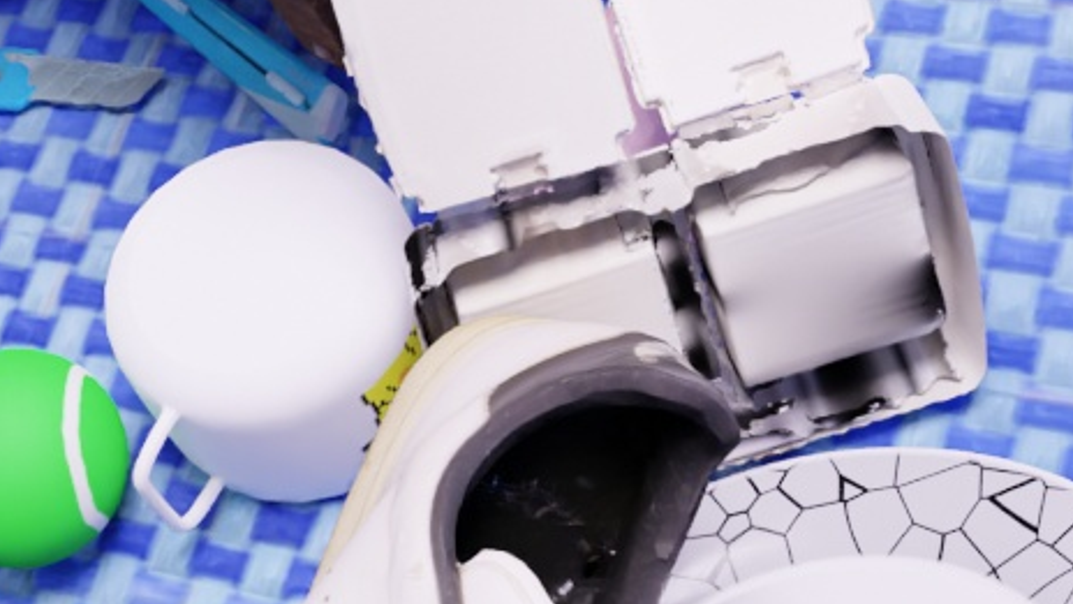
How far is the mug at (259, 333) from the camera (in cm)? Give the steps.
Opposite edges: (264, 140), (266, 502)
Physical size ≈ 10.6 cm
Size in pixels = √((266 - 264)² + (502 - 140)²) = 362 px
Focal length ≈ 2120 px
Distance = focal length · physical size / size in pixels = 2120 · 10.6 / 362 = 62.1 cm
